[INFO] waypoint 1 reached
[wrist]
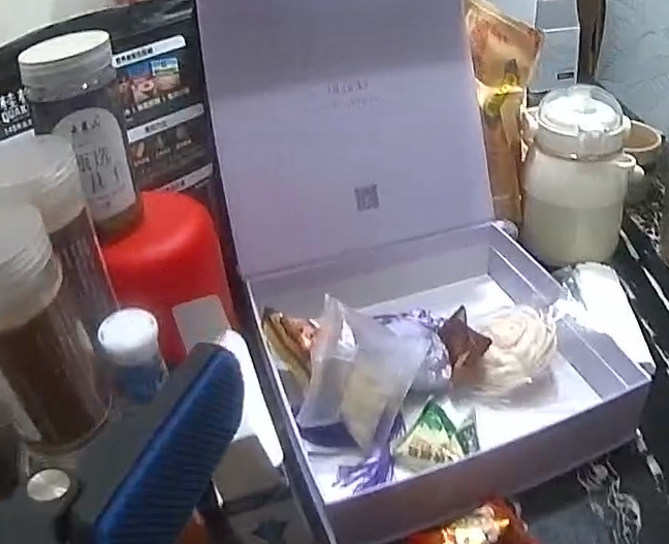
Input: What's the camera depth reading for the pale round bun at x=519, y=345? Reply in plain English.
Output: It's 0.445 m away.
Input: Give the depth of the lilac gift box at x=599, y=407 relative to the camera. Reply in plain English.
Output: Roughly 0.364 m.
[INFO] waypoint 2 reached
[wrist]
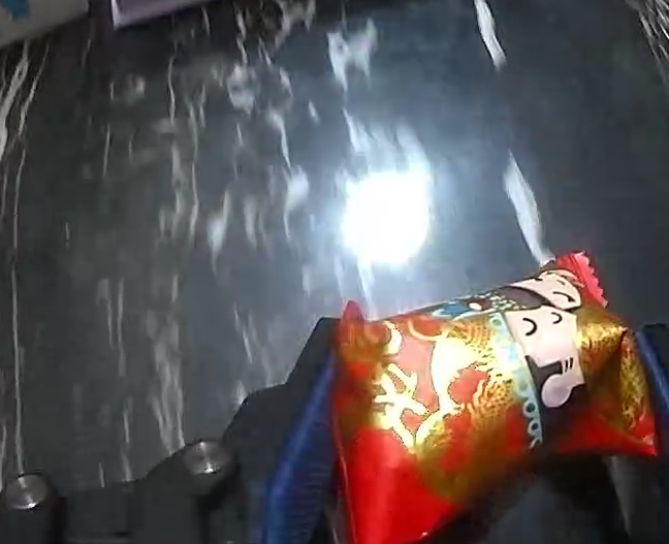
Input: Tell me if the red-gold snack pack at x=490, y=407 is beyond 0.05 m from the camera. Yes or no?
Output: yes
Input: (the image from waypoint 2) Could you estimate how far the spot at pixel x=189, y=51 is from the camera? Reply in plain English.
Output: I'd say 0.175 m.
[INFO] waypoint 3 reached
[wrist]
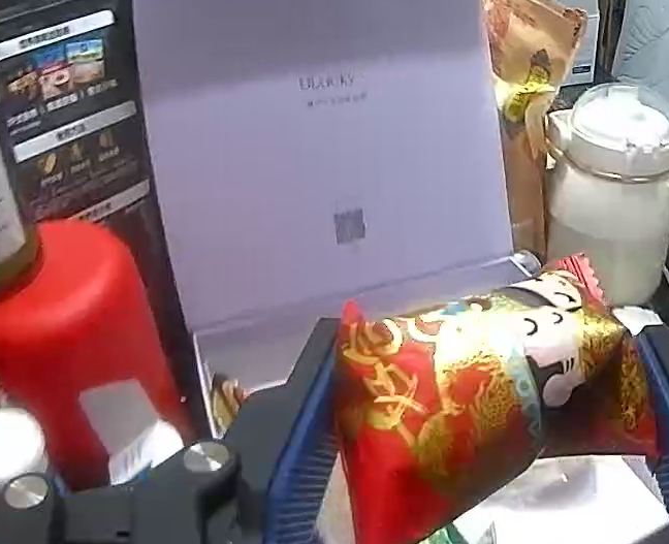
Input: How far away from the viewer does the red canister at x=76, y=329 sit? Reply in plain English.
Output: That's 0.260 m.
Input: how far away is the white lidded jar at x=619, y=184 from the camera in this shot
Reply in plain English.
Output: The camera is 0.382 m from the white lidded jar at x=619, y=184.
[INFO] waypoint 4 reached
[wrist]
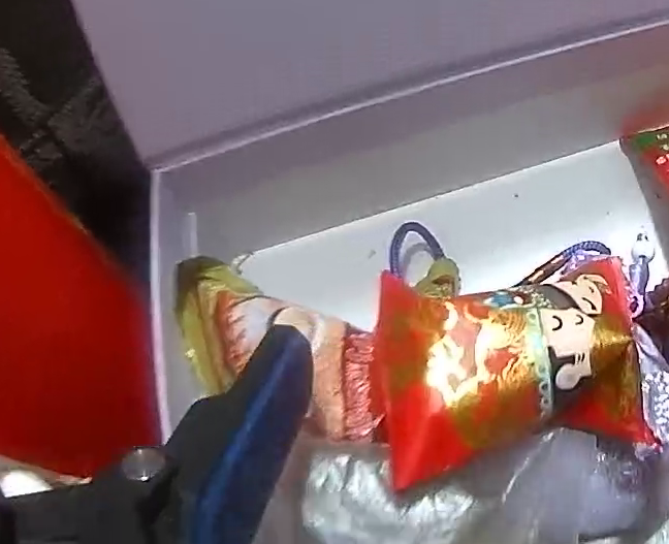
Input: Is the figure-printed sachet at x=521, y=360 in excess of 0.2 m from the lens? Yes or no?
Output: no
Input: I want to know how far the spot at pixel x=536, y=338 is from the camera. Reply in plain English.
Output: About 0.123 m from the camera.
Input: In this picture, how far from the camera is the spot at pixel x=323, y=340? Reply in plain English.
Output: That's 0.151 m.
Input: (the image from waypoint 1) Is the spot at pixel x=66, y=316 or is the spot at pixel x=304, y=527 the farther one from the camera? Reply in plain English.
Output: The more distant is the spot at pixel x=304, y=527.
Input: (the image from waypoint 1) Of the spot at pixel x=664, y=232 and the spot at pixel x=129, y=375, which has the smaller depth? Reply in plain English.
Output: The spot at pixel x=129, y=375, I think.
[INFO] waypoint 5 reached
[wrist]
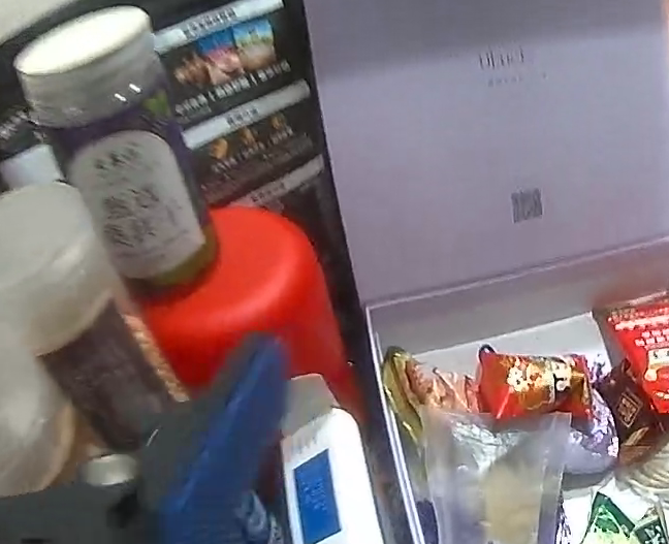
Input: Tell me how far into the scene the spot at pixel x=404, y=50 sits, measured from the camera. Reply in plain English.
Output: It's about 0.341 m away.
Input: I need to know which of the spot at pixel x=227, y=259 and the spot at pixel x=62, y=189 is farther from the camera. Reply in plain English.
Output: The spot at pixel x=227, y=259.
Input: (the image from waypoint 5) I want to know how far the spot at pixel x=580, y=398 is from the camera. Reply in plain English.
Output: 0.317 m.
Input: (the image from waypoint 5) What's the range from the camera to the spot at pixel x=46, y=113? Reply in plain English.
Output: Somewhere near 0.224 m.
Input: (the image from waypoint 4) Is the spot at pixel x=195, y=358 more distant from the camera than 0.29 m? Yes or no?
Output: no
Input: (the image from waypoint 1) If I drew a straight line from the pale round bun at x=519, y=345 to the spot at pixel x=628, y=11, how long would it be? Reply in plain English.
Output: 0.745 m or so.
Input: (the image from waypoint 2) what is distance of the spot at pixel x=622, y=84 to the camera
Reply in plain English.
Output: Estimated at 0.162 m.
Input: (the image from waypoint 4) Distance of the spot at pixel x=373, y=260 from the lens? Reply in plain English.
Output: The spot at pixel x=373, y=260 sits about 0.215 m away.
